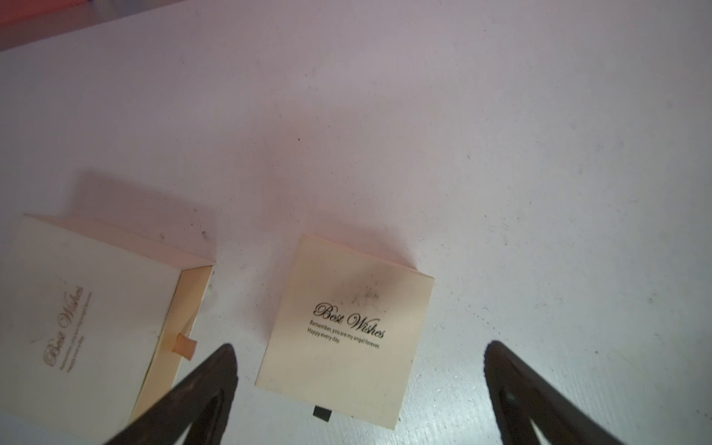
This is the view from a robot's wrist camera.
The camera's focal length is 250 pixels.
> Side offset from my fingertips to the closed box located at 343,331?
8 millimetres left.
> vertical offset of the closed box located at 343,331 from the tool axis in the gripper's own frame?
24 millimetres down.
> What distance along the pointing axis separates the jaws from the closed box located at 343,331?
32 millimetres.
